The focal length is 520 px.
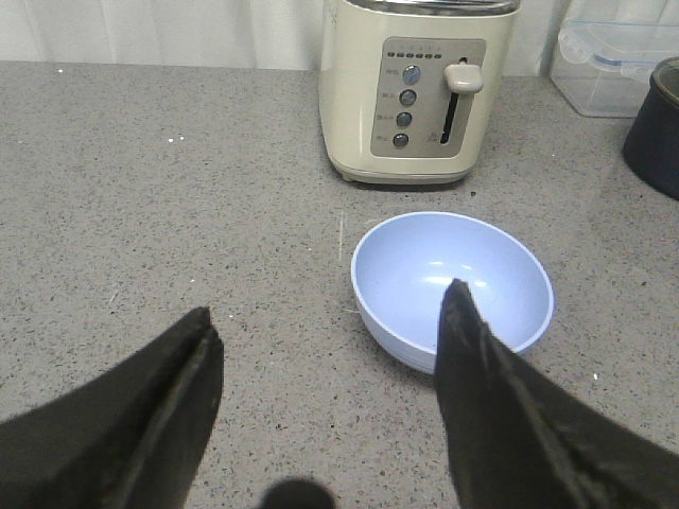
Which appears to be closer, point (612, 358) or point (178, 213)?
point (612, 358)

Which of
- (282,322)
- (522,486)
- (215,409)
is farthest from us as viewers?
(282,322)

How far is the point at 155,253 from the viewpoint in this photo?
16.84 inches

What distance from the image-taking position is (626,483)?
62 mm

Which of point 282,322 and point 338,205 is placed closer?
point 282,322

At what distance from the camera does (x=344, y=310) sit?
0.40m

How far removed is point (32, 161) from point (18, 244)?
0.12 meters

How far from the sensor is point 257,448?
0.31 meters

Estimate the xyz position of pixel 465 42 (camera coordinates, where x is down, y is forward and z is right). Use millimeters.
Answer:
(-146, 407, 97)

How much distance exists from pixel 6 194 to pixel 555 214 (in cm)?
50.7

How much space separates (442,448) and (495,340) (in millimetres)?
248

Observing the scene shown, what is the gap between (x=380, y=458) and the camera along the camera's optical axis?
0.31 m

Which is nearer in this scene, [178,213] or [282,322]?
[282,322]

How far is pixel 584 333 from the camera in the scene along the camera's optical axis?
0.39m

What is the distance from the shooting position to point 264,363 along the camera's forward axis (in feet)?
1.17

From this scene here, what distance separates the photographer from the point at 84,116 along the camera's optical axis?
583 mm

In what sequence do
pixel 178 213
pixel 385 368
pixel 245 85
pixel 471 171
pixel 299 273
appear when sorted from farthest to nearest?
1. pixel 245 85
2. pixel 471 171
3. pixel 178 213
4. pixel 299 273
5. pixel 385 368

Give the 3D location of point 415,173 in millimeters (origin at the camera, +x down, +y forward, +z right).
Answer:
(-54, 487, 70)

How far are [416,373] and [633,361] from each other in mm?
159

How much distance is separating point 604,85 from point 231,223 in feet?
1.52

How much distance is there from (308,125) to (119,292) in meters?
0.29

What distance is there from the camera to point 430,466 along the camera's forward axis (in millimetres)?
310

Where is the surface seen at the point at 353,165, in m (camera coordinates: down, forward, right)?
(-0.061, 0.485, 0.013)
